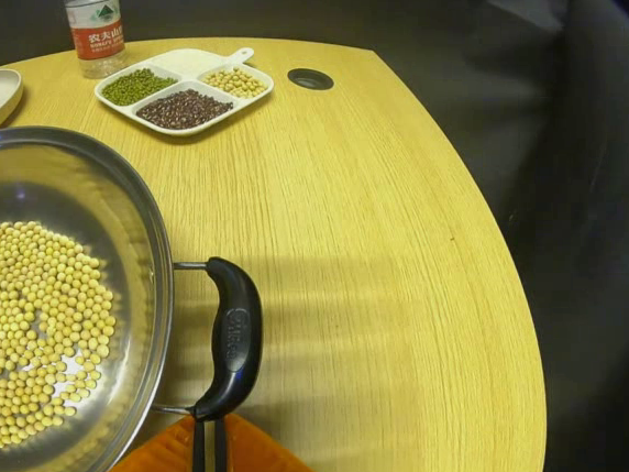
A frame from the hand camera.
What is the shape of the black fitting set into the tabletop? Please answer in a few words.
Round, like a disc
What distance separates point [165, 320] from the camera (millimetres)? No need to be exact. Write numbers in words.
one hundred twenty-five millimetres
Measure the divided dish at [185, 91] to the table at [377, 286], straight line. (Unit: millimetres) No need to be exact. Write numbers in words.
two hundred seventy-nine millimetres
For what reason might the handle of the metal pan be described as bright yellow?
The handle of the metal pan is not bright yellow; it is black.
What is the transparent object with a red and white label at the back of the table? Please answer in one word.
Bottle
